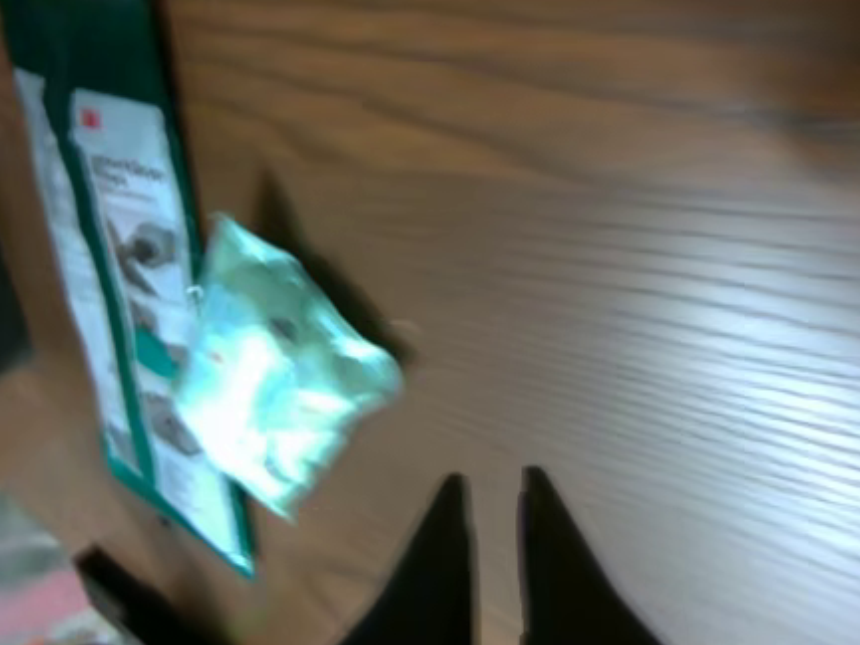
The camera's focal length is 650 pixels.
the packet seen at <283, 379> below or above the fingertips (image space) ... above
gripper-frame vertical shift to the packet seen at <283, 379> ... 0.04 m down
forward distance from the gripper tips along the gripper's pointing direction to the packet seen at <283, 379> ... 0.11 m
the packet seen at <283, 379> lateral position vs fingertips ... 0.07 m to the left
